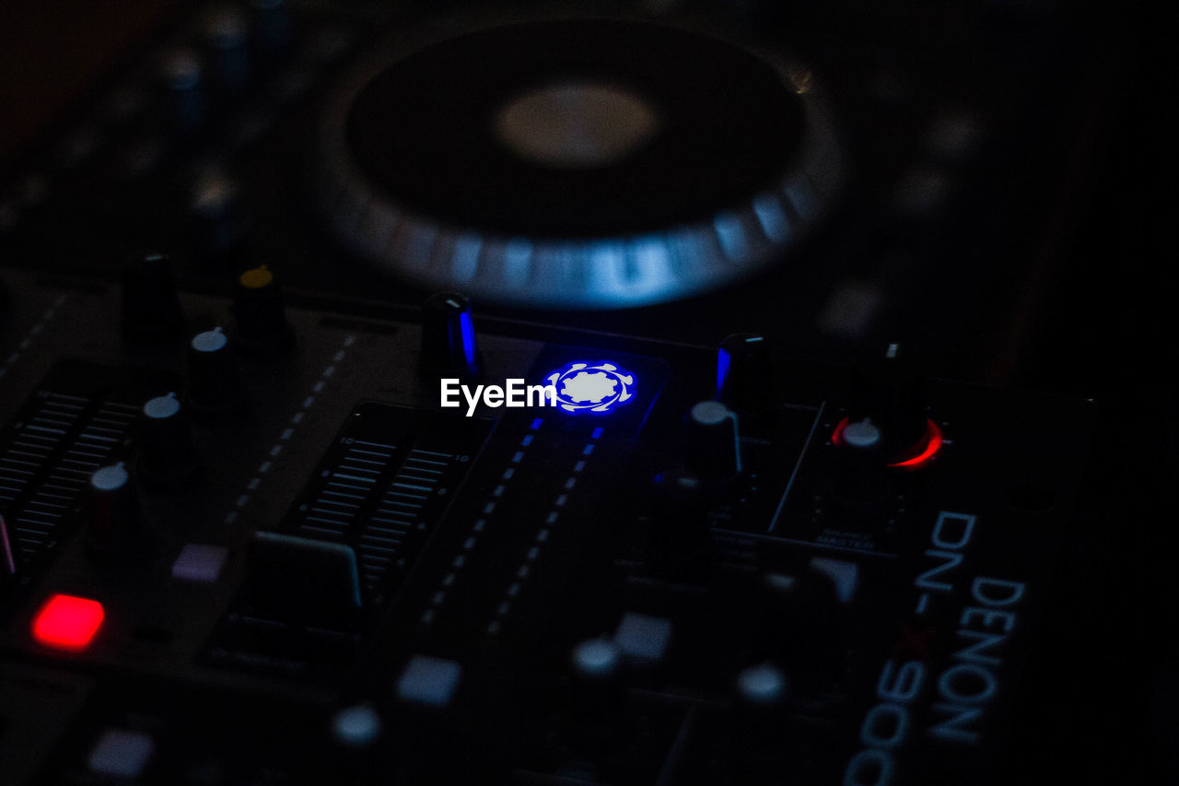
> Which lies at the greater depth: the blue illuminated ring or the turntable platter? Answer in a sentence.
The turntable platter is farther.
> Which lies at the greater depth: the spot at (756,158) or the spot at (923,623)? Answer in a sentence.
The spot at (756,158) is farther.
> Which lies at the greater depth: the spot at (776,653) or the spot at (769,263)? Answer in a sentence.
The spot at (769,263) is farther.
